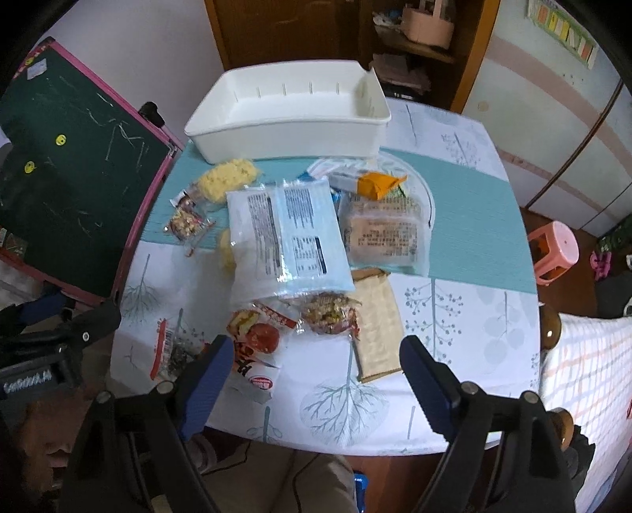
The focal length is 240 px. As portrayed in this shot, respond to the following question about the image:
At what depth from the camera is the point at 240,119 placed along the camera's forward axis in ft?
1.344

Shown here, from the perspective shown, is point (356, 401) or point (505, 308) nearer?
point (356, 401)

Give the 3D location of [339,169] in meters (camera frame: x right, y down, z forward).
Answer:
(0.033, -0.145, 0.322)

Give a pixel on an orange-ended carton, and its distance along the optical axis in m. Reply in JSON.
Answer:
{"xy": [375, 184], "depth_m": 0.261}

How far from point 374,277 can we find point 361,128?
0.206 metres

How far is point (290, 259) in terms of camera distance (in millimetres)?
238

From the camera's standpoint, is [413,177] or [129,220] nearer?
[413,177]

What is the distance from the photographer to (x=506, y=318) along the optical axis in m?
0.259

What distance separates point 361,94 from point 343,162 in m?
0.230

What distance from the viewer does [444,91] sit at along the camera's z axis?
67.9cm

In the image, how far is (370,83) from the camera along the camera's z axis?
1.165 feet

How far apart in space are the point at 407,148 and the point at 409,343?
38.1 centimetres

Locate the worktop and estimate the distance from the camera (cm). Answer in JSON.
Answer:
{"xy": [466, 220], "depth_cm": 31.2}

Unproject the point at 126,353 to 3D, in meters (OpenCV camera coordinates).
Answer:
(-0.283, 0.122, 0.262)

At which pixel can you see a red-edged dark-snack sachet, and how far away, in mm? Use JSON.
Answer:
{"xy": [170, 351], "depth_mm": 264}

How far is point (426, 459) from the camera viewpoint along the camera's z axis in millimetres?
714

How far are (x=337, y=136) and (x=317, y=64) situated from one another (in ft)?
0.785

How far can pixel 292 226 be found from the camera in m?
0.252

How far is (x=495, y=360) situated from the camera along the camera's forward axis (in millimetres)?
241
